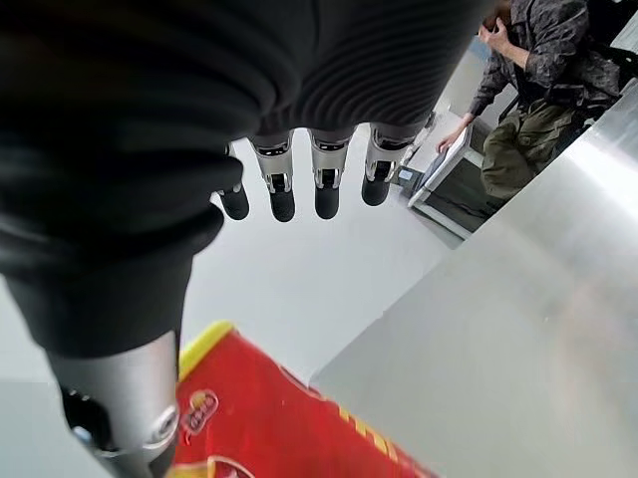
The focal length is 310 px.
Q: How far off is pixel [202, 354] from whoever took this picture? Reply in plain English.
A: Pixel [202, 354] sits 162 mm from the camera.
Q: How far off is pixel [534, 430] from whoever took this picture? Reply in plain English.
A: Pixel [534, 430] sits 211 mm from the camera.
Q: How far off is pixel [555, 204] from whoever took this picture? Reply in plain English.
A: Pixel [555, 204] sits 346 mm from the camera.
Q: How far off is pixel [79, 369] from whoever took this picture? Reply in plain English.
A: Pixel [79, 369] sits 61 mm from the camera.
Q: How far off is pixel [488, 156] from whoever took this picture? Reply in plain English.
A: Pixel [488, 156] sits 1451 mm from the camera.
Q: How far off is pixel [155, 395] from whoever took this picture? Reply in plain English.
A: Pixel [155, 395] sits 74 mm from the camera.
